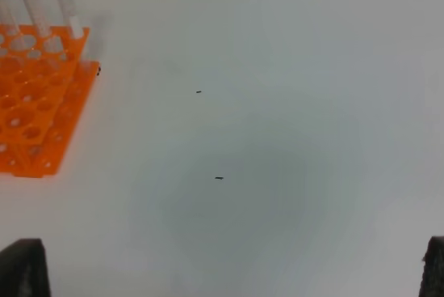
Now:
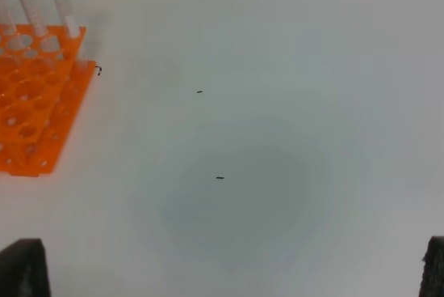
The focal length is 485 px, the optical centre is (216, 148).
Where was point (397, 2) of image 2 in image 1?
[401, 2]
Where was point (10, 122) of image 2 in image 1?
[13, 123]
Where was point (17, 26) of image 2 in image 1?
[20, 26]
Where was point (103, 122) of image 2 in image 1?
[107, 123]
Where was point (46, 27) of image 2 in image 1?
[49, 28]
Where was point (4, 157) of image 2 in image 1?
[8, 158]
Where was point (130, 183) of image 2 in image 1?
[134, 184]
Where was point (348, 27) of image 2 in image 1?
[352, 28]
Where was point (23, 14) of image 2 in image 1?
[26, 15]
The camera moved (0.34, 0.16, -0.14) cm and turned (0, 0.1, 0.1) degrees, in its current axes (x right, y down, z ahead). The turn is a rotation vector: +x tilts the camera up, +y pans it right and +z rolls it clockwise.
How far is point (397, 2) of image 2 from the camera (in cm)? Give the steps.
Same point in image 1: (401, 2)
Lens distortion: small
With the camera's turn undone = (401, 2) rotated by (0, -0.1, -0.1) degrees = (400, 2)
Parallax in x = 400 − 397 = 3 px, too small to triangulate
Depth ≈ 65.2 cm
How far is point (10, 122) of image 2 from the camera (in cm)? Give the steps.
Same point in image 1: (13, 123)
Lens distortion: small
With the camera's turn undone = (13, 123) rotated by (0, -0.1, -0.1) degrees = (12, 123)
Parallax in x = 12 − 10 = 2 px, too small to triangulate
Depth ≈ 47.4 cm
